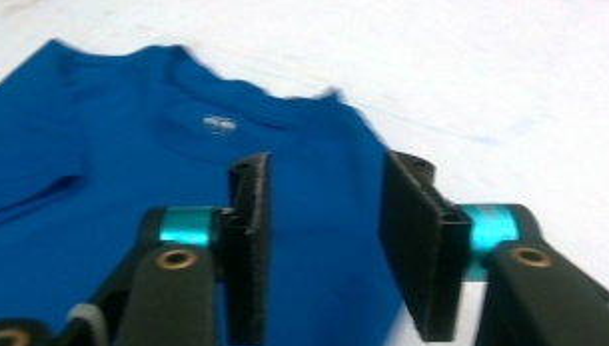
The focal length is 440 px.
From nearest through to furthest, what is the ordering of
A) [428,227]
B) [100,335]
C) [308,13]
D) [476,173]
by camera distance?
[100,335]
[428,227]
[476,173]
[308,13]

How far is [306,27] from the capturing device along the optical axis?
0.317 metres

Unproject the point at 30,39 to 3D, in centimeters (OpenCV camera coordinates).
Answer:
(-21.8, -10.7, 33.8)

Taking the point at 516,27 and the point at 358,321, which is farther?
the point at 516,27

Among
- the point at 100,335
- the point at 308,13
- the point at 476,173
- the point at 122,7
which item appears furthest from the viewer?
the point at 122,7

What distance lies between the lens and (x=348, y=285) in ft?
0.595

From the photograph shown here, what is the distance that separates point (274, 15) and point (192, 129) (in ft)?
0.435

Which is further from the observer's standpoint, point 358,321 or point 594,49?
point 594,49

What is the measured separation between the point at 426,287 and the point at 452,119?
0.178m

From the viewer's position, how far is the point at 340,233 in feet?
0.648

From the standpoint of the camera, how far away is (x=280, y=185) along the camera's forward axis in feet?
0.716

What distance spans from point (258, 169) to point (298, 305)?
0.092m

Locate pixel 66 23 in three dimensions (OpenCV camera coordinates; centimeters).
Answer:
(-19.5, -12.3, 35.0)

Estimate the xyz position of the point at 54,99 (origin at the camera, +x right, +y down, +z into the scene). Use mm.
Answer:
(-161, -48, 273)

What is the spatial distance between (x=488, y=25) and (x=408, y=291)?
261 mm

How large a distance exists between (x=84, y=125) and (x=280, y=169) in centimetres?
13.2

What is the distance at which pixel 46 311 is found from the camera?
184 mm

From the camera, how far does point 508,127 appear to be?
240 millimetres

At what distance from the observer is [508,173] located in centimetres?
22.0

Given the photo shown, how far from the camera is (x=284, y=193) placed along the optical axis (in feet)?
0.704

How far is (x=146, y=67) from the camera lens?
283mm

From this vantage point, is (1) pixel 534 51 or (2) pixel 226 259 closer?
(2) pixel 226 259
